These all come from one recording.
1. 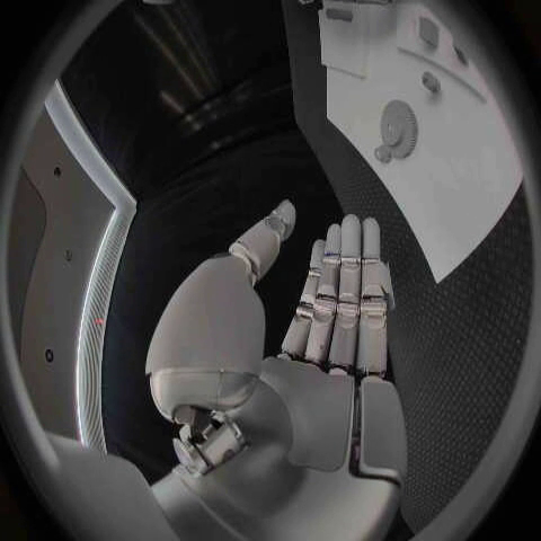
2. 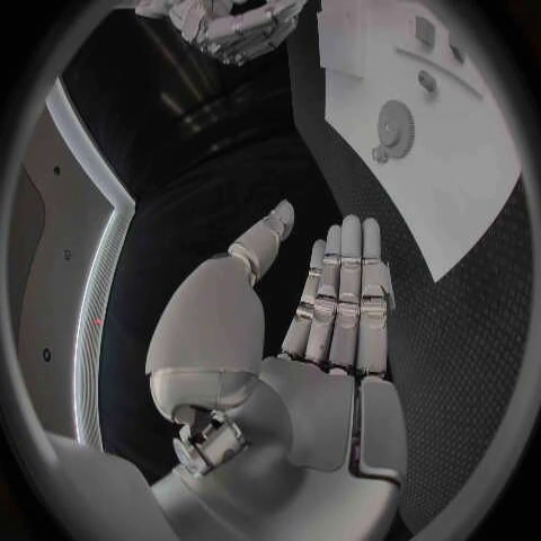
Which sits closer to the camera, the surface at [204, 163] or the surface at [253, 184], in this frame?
surface at [253, 184]
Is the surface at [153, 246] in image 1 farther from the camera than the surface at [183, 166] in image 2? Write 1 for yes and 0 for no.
0
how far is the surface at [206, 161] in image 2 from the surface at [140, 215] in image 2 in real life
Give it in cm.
77.6
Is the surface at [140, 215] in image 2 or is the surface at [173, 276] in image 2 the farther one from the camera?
surface at [140, 215] in image 2
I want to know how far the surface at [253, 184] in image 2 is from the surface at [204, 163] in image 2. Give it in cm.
59.2
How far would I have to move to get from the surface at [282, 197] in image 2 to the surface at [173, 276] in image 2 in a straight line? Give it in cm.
74.5
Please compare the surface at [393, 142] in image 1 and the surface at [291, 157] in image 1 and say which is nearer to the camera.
surface at [393, 142] in image 1
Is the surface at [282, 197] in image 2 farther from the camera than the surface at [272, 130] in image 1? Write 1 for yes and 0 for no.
0
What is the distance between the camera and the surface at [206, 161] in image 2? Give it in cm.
114.4
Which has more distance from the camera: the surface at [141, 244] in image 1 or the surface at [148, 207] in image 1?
surface at [148, 207] in image 1
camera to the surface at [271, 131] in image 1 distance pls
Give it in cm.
106.6
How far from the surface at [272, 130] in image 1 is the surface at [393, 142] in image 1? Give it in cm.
123.6
